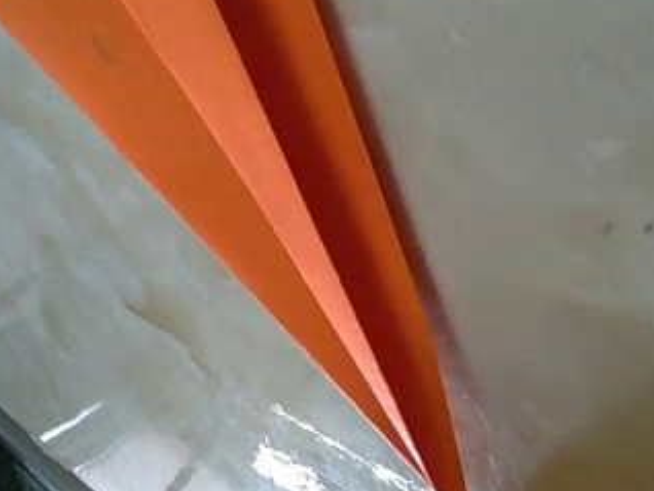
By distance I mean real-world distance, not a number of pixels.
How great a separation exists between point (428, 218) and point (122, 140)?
5.8 cm

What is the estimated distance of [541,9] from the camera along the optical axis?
5.8cm

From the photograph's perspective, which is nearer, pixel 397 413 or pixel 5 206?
pixel 397 413

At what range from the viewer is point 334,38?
0.248 ft

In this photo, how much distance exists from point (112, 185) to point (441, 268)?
0.223 ft

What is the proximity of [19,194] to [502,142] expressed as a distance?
0.125 m

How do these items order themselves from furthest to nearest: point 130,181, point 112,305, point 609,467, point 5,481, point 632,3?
point 5,481 > point 112,305 > point 130,181 > point 609,467 > point 632,3

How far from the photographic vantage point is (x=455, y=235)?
75mm

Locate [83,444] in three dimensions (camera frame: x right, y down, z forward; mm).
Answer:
(-65, 53, 220)

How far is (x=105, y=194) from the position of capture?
0.434 feet

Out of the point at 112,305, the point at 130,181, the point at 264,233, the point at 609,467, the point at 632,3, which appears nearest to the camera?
the point at 632,3

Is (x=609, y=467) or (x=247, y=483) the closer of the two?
(x=609, y=467)

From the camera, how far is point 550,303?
7.0 centimetres

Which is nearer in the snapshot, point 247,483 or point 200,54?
point 200,54

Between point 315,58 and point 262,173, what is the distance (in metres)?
0.017

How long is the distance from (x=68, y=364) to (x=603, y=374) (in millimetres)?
153

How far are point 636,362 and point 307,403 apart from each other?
0.056 metres

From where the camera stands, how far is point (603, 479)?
2.94 inches

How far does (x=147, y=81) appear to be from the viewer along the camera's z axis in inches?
4.09

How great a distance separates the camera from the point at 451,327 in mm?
81

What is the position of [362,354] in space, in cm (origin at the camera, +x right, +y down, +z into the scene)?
(0.4, 1.2, 8.9)

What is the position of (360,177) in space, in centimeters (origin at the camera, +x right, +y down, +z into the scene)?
(0.3, -0.7, 7.9)

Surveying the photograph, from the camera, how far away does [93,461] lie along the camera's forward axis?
0.218 metres
